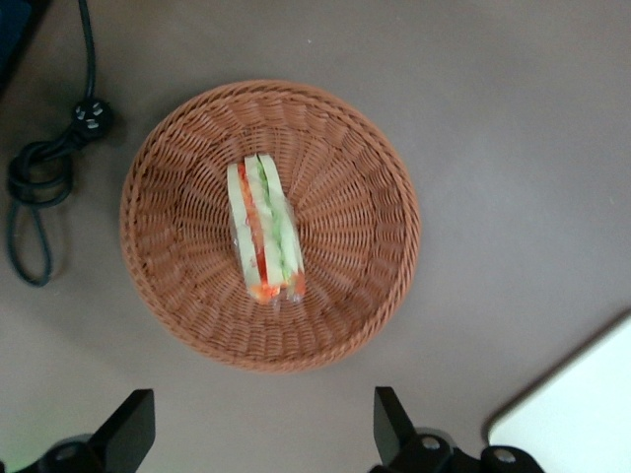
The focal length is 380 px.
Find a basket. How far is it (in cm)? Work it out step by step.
Pixel: (365, 186)
Opposite edges: (174, 111), (366, 341)
Size in pixels = √((366 − 174)² + (341 − 111)²) = 300 px
Physical size ≈ 29.1 cm
Distance = focal length × physical size ÷ size in pixels = 380 × 29.1 ÷ 300 = 36.9 cm
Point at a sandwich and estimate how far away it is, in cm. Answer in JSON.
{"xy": [264, 232], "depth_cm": 32.5}
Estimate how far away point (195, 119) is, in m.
0.354
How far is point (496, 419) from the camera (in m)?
0.487
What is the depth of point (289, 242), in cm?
32.2
